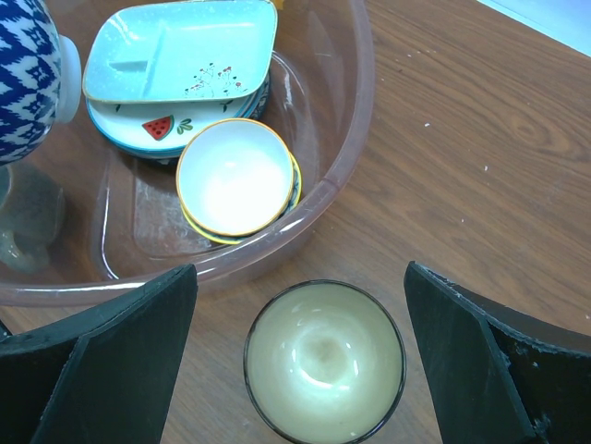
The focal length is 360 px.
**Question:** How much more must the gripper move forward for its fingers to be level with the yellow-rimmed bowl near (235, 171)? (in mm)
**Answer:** About 185 mm.

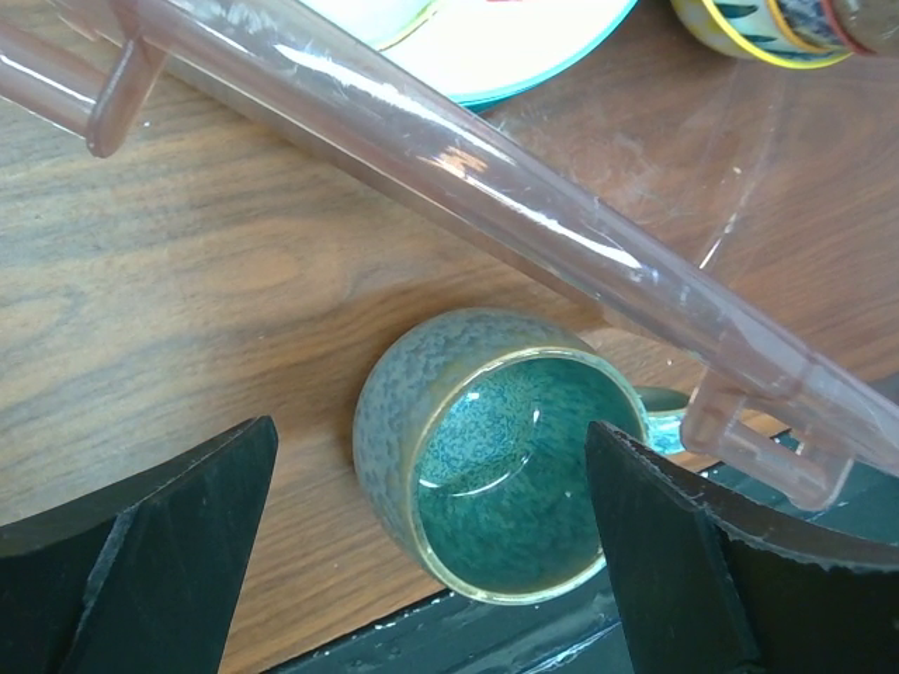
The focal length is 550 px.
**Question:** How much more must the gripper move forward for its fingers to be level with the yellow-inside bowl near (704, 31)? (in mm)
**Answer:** About 171 mm.

